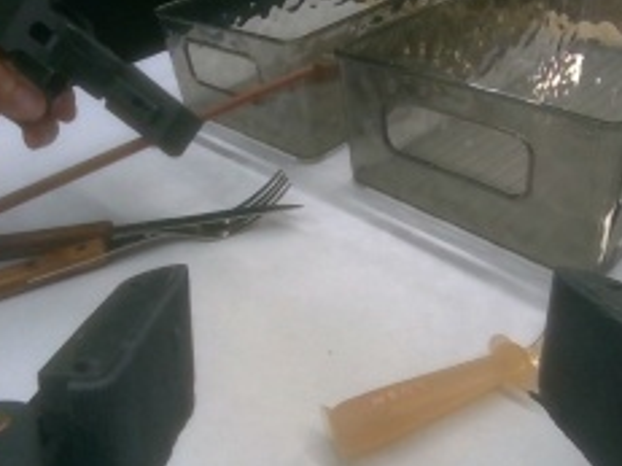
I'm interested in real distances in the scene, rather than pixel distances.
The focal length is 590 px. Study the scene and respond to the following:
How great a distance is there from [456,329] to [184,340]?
0.171 metres

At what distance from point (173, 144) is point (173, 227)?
0.052 metres

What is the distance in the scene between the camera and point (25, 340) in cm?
27.1

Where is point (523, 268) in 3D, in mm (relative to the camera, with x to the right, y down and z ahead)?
(97, 16, 265)

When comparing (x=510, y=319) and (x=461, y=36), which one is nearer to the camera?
(x=510, y=319)

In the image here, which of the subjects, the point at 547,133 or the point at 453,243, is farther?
the point at 453,243

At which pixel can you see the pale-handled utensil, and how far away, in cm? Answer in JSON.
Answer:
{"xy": [426, 397], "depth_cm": 20.0}

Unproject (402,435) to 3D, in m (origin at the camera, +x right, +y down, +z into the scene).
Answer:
(0.032, 0.070, 0.198)

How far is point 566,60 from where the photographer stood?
43.5cm

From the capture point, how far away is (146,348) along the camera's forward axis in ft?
0.249

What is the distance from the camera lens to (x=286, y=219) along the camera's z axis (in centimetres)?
32.2

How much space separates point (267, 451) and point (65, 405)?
0.153m

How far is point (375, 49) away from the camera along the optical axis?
32.2cm

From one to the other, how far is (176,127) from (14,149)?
0.228 meters

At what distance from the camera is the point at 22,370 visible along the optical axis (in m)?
0.256

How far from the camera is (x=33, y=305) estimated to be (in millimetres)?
291

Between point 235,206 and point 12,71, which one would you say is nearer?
point 12,71

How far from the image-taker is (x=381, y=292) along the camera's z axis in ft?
0.871
